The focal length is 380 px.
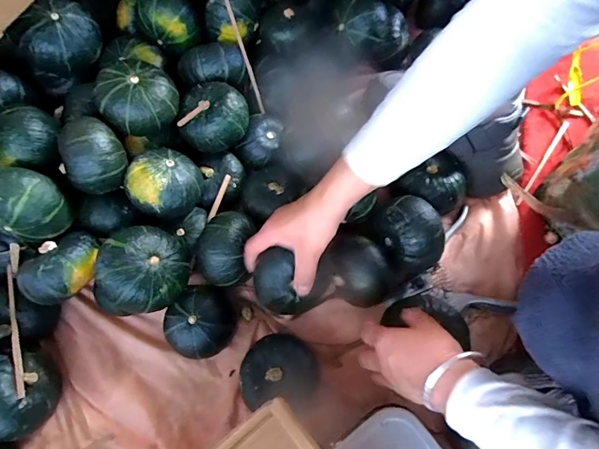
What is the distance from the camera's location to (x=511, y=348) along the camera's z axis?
0.465m

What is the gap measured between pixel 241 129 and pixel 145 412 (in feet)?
1.230

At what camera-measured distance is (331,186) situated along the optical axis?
1.240ft

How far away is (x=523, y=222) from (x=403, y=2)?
41.7 centimetres

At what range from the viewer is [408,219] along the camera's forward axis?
0.448m

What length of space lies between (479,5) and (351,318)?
36.5 centimetres

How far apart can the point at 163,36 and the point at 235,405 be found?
0.501 metres

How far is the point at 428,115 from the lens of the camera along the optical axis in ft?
1.078

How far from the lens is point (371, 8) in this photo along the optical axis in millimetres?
538

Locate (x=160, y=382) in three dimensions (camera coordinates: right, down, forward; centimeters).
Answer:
(-17.4, 19.8, 46.9)

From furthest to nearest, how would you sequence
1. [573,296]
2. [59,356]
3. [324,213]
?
[59,356] → [324,213] → [573,296]

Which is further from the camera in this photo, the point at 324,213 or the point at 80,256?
the point at 80,256

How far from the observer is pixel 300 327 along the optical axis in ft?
1.607

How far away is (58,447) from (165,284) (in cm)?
23.9

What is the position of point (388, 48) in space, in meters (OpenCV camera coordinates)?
(0.142, -0.281, 0.599)

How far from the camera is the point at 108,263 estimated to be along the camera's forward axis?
1.331 feet

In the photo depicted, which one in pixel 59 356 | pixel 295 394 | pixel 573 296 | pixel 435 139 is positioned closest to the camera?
pixel 573 296

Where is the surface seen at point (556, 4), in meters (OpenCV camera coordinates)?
(0.164, -0.141, 0.240)

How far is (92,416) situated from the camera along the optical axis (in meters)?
0.454

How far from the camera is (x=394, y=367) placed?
356mm

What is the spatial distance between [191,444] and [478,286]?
16.17 inches

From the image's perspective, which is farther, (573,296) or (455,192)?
(455,192)

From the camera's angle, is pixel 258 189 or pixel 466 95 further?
pixel 258 189
